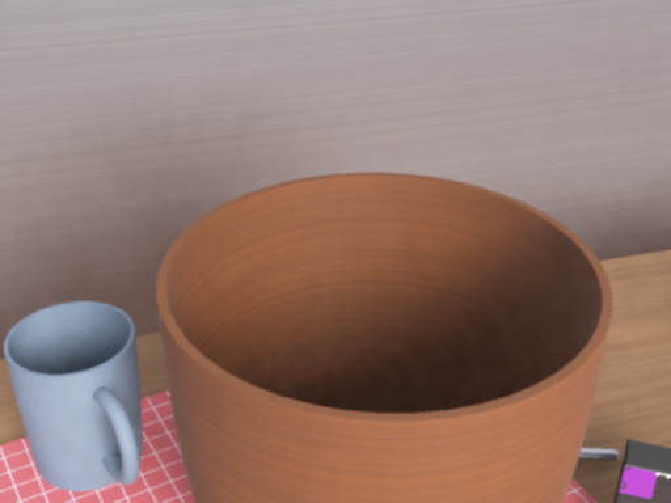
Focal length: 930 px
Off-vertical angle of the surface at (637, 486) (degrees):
0
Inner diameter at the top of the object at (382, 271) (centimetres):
20.7
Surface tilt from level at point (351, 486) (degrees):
89
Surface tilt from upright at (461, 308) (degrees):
5
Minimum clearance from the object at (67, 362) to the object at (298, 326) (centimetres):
3.0
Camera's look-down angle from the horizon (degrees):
31
